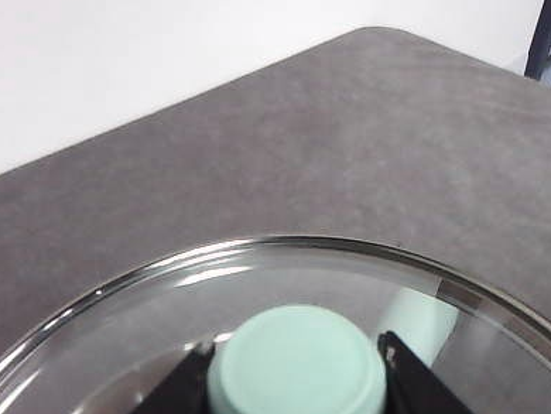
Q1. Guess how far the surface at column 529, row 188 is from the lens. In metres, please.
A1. From where the picture was taken, the surface at column 529, row 188 is about 0.575 metres away.

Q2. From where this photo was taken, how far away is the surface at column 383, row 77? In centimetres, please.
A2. The distance between the lens and the surface at column 383, row 77 is 73.3 centimetres.

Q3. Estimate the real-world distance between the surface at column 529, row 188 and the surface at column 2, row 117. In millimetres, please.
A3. The real-world distance between the surface at column 529, row 188 and the surface at column 2, row 117 is approximately 455 millimetres.

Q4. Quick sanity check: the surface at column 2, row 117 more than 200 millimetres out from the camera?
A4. yes

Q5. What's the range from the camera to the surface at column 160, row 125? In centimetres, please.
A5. The camera sees the surface at column 160, row 125 at a depth of 62.4 centimetres.

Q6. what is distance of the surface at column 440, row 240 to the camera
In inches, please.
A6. The estimated depth of the surface at column 440, row 240 from the camera is 20.1 inches.

